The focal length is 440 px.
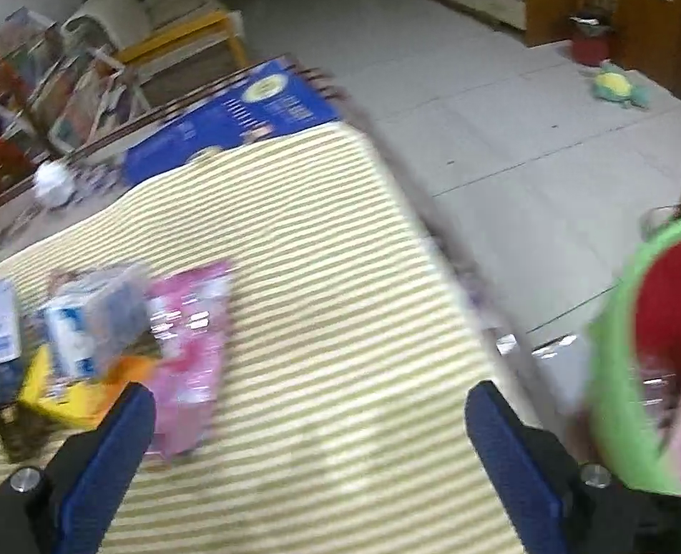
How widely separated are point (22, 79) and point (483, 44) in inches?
88.25

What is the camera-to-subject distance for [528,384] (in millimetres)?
247

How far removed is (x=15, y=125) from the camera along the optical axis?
873 mm

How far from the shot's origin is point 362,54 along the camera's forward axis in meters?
2.32

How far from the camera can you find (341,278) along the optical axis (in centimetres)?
33.0

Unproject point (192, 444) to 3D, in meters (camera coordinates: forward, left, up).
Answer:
(0.258, 0.094, -0.108)

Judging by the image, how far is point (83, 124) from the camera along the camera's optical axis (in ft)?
3.94

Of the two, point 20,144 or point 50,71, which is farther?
point 50,71

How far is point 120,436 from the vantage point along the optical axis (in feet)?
0.29

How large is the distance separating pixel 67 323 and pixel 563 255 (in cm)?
128.4

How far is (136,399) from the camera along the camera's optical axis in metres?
0.10

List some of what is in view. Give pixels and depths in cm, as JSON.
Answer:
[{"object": "striped cloth", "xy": [314, 535], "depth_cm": 21.7}]

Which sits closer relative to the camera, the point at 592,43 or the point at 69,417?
the point at 69,417

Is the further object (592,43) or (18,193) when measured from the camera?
(592,43)

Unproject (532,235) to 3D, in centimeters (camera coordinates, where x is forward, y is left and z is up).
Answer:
(127.1, -59.7, 12.4)

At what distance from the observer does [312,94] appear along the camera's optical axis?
51.0cm

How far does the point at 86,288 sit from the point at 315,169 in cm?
24.4

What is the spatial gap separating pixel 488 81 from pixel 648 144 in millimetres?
817
